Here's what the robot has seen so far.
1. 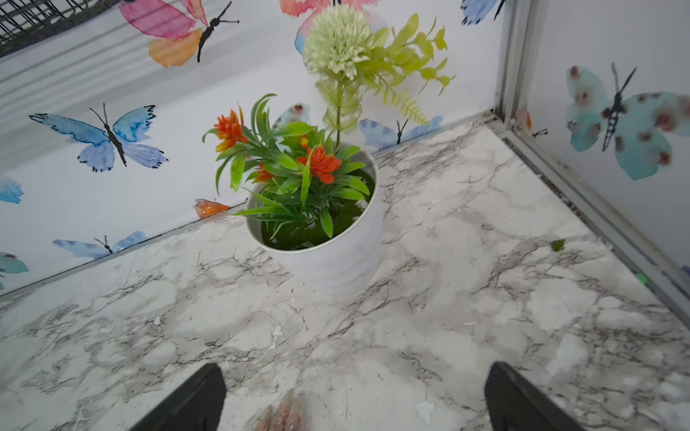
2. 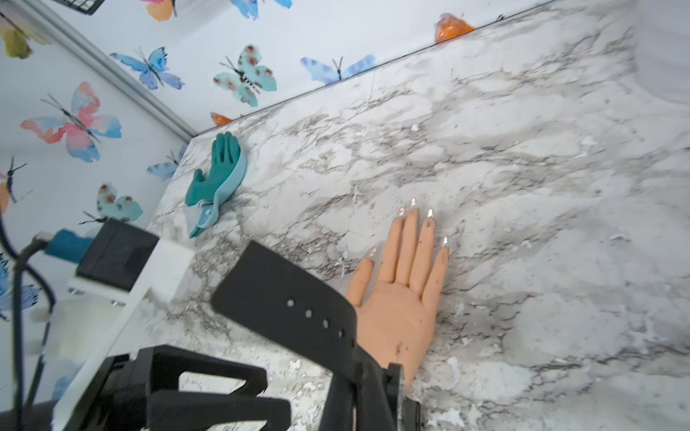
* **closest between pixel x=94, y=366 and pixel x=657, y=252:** pixel x=94, y=366
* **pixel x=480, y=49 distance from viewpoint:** 37.8 cm
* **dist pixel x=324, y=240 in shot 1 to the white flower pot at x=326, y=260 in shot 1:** 1.6 cm
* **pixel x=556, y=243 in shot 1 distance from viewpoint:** 28.3 cm
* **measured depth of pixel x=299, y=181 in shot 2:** 43.2 cm
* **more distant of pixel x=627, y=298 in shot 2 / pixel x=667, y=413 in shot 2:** pixel x=627, y=298 in shot 2
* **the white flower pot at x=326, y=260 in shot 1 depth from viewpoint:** 22.5 cm
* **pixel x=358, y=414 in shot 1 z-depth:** 23.8 cm
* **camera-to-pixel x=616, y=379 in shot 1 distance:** 20.7 cm
